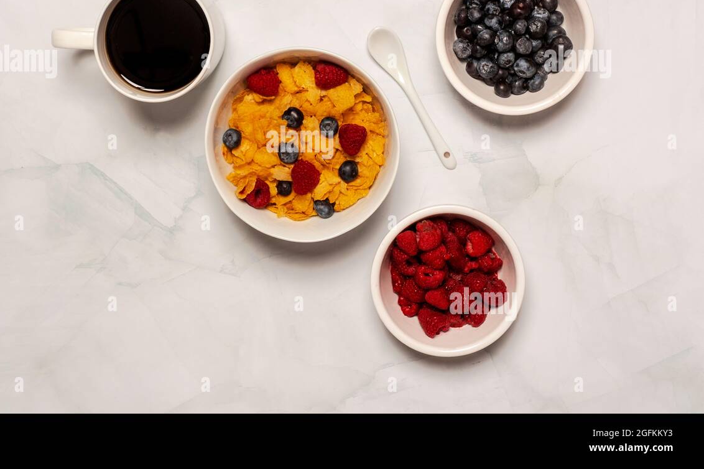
Before I go further, how long is the white ceramic spoon at [399, 73]? -> 0.124 m.
Would you say the white ceramic bowl at [266, 216] is wider than 0.3 m? Return a boolean. -> False
